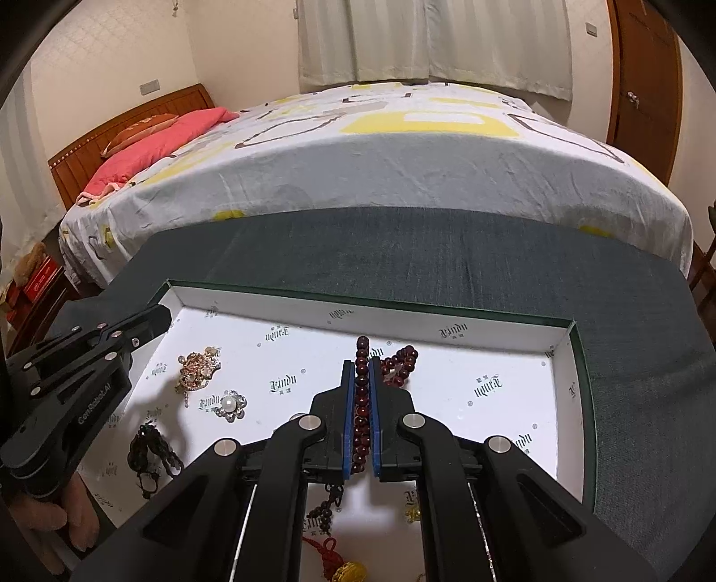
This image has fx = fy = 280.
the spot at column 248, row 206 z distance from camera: 39.2 centimetres
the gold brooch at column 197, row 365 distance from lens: 18.4 centimetres
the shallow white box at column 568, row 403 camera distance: 11.5 centimetres
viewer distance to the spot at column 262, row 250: 31.1 centimetres
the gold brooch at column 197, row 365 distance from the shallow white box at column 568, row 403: 25.7 centimetres
